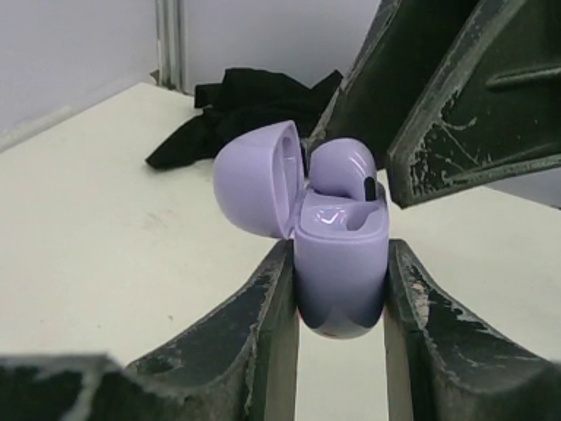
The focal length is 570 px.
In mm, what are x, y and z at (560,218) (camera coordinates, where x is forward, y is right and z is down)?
(694, 358, 11)

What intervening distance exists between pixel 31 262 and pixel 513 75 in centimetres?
54.6

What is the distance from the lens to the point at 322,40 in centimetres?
82.4

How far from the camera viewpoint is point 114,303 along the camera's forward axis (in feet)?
1.794

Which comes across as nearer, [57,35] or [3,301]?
[3,301]

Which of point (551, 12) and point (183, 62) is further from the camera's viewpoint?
point (183, 62)

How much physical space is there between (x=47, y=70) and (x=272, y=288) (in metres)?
0.752

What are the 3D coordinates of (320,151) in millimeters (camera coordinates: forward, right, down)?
(135, 10, -14)

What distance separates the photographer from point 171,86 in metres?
0.984

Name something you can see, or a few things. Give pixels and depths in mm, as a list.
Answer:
- open lilac case (320, 222): 118 mm

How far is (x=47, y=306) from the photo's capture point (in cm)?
54.0

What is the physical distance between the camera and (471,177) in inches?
5.25

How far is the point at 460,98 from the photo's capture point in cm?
12.8

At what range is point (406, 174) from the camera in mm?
125

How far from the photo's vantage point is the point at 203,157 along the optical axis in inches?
29.56

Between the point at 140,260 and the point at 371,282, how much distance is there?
0.506 m

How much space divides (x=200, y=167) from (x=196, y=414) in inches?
27.59

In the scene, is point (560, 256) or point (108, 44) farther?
point (108, 44)
